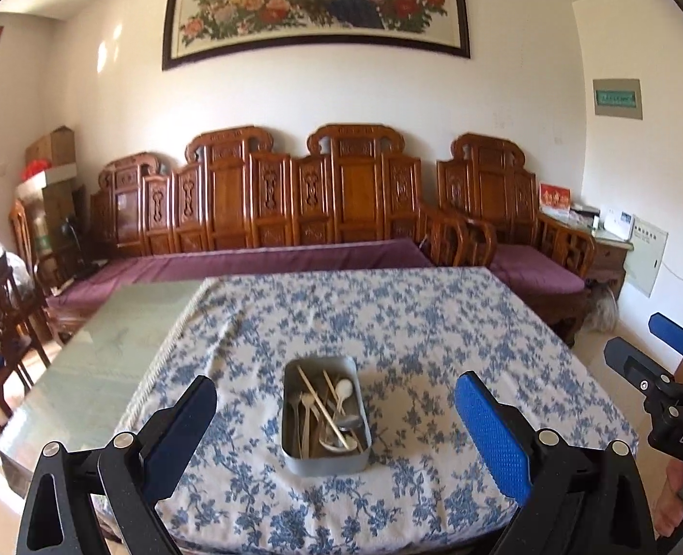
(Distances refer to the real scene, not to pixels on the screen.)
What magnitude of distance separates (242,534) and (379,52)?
6.363 feet

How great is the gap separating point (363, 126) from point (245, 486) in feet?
5.242

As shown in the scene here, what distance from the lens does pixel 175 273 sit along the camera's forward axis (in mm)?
1284

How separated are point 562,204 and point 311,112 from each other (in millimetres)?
1685

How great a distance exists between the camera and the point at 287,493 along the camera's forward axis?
1.060 ft

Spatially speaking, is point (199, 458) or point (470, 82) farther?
point (470, 82)

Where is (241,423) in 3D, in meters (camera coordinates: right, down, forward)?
(-0.167, 0.242, 0.433)

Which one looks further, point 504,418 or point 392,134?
point 392,134

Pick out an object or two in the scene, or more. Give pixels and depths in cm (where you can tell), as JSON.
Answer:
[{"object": "carved wooden sofa", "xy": [289, 206], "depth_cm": 153.8}, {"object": "white spoon", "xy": [343, 391], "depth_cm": 48.6}, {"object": "grey metal tin", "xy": [325, 462], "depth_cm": 33.2}, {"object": "glass-topped table", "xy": [110, 351]}, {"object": "blue-flowered tablecloth", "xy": [386, 322], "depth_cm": 70.8}]

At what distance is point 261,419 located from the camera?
0.443 m

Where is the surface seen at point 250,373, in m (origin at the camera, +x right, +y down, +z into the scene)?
(-0.180, 0.188, 0.545)

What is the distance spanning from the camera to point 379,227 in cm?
158.5

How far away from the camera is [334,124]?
1444mm

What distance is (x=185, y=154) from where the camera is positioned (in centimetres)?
143.6

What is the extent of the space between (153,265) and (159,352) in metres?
1.012

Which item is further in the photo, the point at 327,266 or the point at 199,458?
the point at 327,266

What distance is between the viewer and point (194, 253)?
1529 millimetres

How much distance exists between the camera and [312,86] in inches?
54.38
